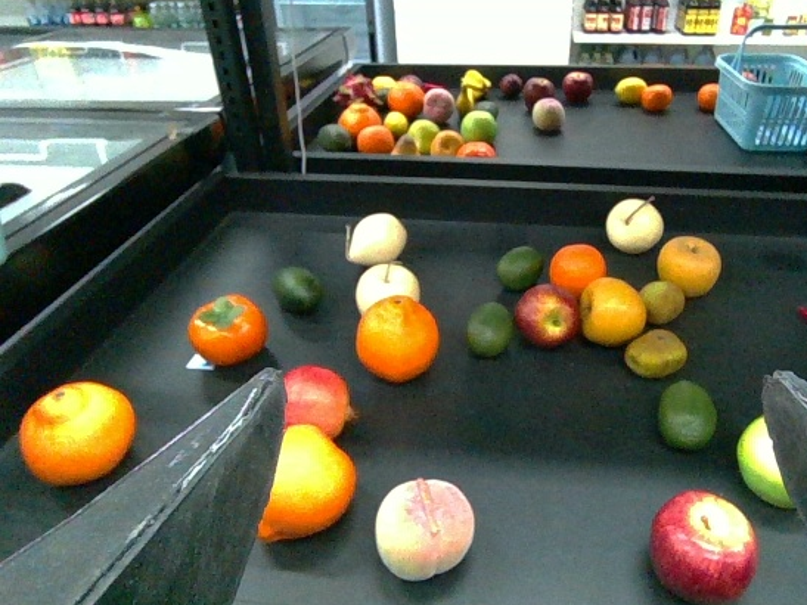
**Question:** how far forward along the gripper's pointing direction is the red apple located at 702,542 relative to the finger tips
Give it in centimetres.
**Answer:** 20.4 centimetres

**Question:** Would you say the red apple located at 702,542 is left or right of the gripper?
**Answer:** Right

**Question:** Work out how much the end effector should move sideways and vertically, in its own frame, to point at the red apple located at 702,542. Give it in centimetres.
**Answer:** 16.8 centimetres right, 34.1 centimetres down

